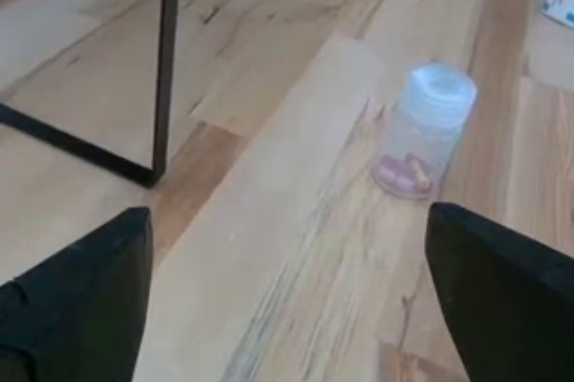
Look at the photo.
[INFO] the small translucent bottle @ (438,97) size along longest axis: 3 inches
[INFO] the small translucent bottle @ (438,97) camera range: 10 inches
